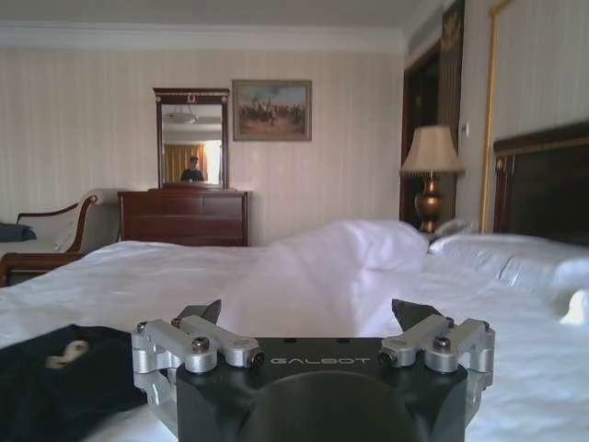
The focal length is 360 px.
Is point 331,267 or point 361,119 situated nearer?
point 331,267

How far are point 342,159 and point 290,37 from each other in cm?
130.2

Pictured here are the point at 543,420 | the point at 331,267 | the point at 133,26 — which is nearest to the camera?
the point at 331,267

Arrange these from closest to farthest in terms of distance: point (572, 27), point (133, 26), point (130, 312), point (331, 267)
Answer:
point (331, 267)
point (130, 312)
point (572, 27)
point (133, 26)

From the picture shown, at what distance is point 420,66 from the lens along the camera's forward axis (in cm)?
317.0

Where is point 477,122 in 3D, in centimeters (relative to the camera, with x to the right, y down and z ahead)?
(118.0, -64.2, 226.4)

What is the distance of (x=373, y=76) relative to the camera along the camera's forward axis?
11.747 feet

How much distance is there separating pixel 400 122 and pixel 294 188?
126.9 centimetres

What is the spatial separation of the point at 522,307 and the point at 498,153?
1.193m

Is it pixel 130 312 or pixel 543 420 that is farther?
pixel 130 312

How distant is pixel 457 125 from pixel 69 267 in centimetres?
245.5

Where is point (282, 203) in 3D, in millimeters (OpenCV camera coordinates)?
(-85, -217, 3673)

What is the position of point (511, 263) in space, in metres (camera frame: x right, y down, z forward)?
(0.803, 0.143, 1.304)

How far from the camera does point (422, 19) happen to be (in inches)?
122.47

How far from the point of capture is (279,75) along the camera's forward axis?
3.547m

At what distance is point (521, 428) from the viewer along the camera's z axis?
1.671 feet

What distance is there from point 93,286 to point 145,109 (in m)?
2.960

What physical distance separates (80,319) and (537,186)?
1.905 m

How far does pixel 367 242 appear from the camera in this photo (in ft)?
1.749

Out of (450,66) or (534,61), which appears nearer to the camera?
(534,61)

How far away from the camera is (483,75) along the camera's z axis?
7.216 feet

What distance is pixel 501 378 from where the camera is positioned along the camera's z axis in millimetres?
645

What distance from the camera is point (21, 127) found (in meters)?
3.494
